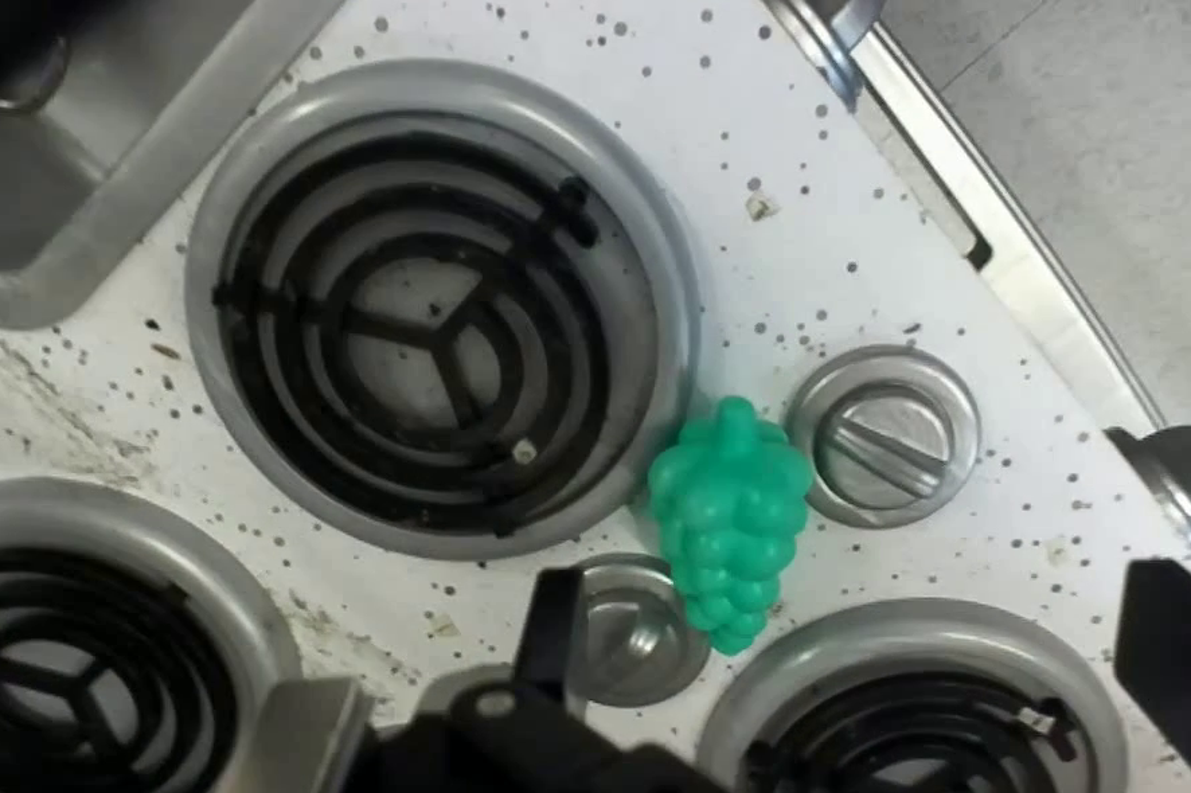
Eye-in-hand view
<question>Which of the grapes located at (735, 519) or the stove located at (754, 290) has the larger y coordinate if y increases downward in the image?</question>
<answer>the grapes</answer>
<question>With a dark bar growing down from the image's top, would the grapes located at (735, 519) stay uncovered longer than the stove located at (754, 290)?</question>
<answer>yes</answer>
